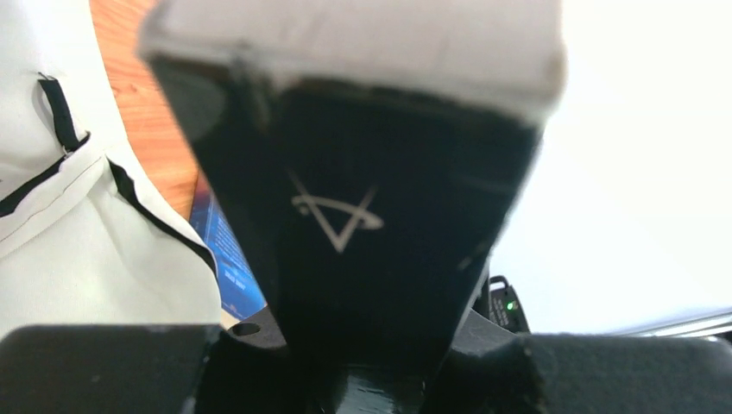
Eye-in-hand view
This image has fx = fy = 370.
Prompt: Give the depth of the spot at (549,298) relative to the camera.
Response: Approx. 31.1 in.

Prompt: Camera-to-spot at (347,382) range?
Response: Approx. 3.2 in.

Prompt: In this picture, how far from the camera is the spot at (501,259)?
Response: Approx. 30.2 in.

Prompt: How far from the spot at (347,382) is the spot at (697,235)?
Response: Approx. 37.6 in.

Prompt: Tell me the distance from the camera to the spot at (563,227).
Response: Approx. 29.7 in.

